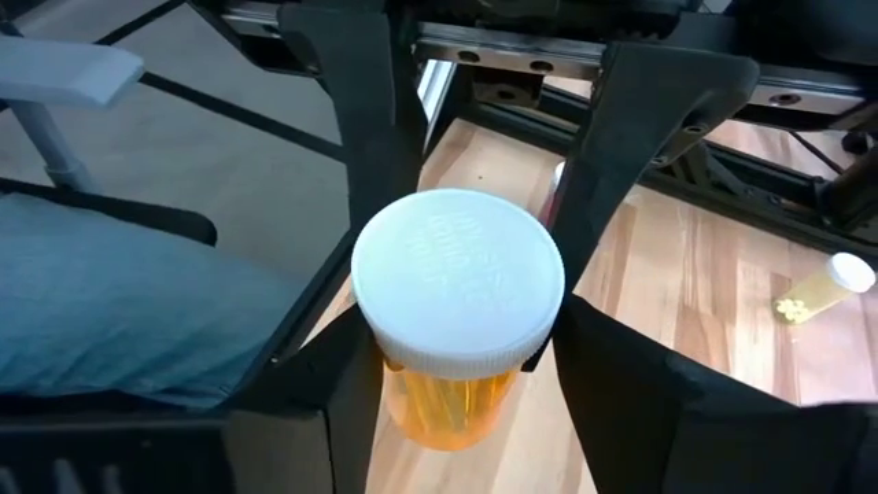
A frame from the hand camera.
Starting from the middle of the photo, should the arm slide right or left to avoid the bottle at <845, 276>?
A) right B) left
B)
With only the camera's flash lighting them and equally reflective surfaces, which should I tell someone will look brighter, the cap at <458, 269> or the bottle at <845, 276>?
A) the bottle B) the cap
B)
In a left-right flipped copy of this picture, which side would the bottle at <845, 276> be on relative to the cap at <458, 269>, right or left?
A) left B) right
A)
